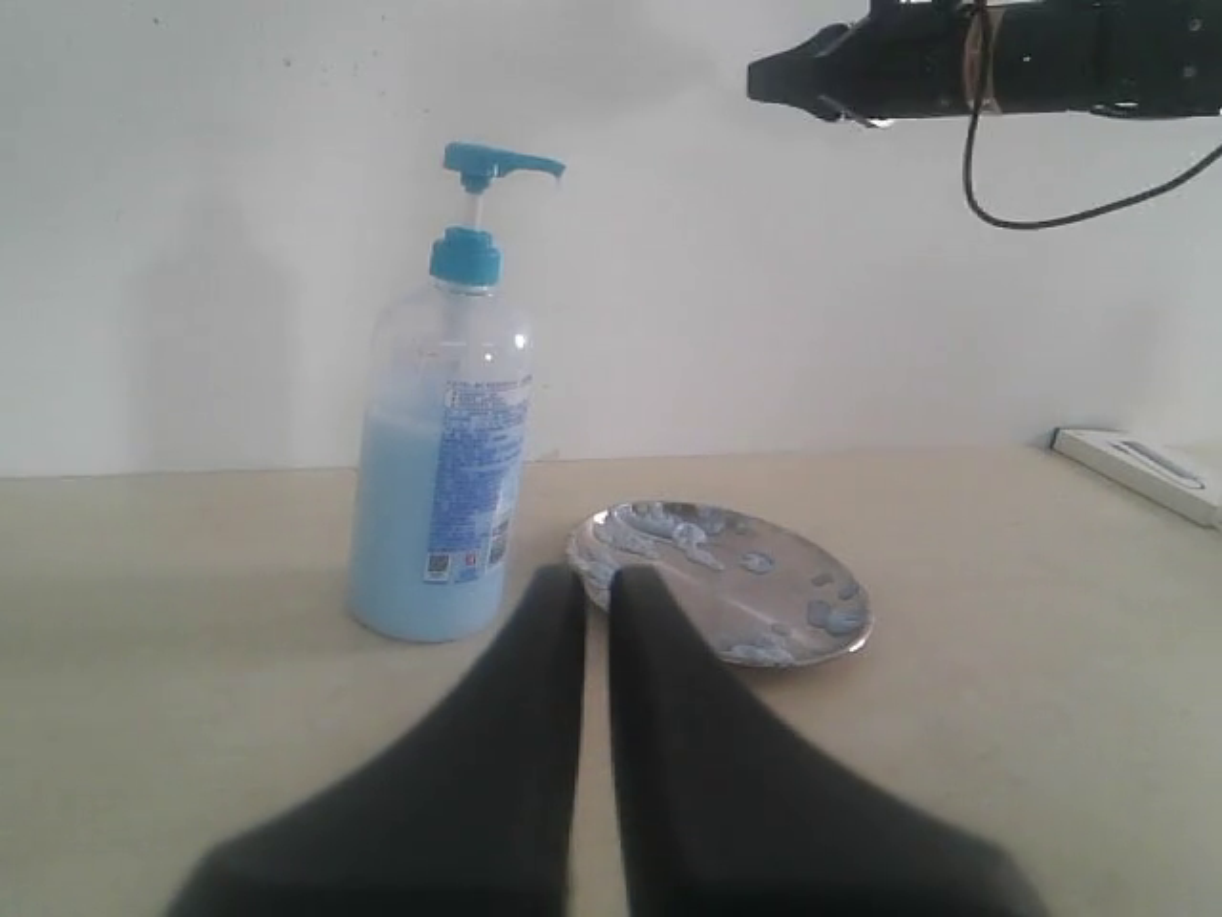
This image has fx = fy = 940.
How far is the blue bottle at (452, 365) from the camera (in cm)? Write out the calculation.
Physical size: about 27.2 cm
Edge pixels: (415, 640), (483, 146)
Size in pixels = sqrt((483 - 415)^2 + (640 - 146)^2) = 499 px
Depth = focal length * physical size / size in pixels = 940 * 27.2 / 499 = 51.2 cm
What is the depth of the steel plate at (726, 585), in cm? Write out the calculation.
Physical size: about 20.5 cm
Edge pixels: (583, 522), (866, 641)
Size in pixels = sqrt((866 - 583)^2 + (641 - 522)^2) = 307 px
Depth = focal length * physical size / size in pixels = 940 * 20.5 / 307 = 62.8 cm
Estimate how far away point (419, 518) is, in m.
0.507
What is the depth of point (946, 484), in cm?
94.9
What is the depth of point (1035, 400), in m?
1.055
